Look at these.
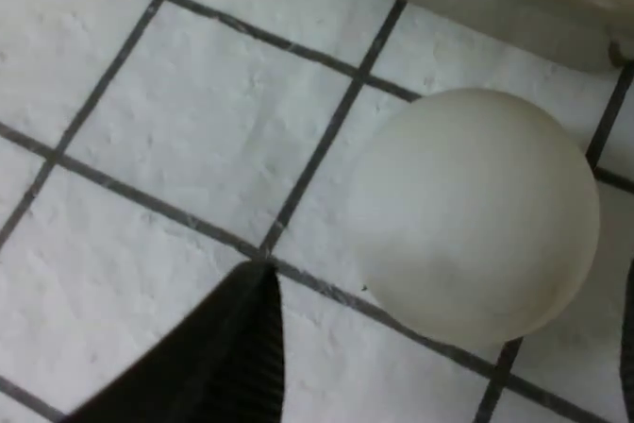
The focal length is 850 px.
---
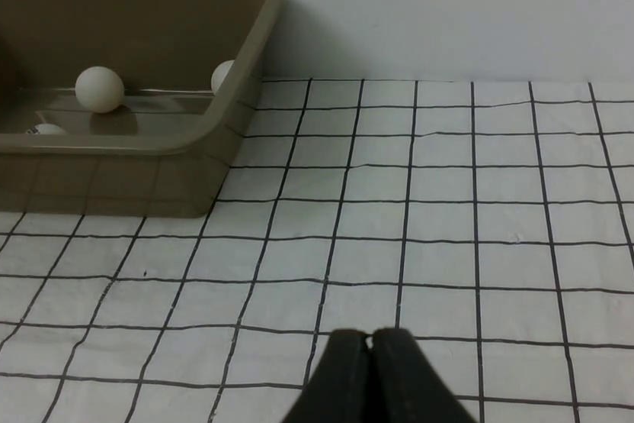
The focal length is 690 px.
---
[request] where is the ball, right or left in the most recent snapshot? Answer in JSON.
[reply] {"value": "left"}
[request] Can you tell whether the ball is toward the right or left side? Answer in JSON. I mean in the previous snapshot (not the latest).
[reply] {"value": "right"}
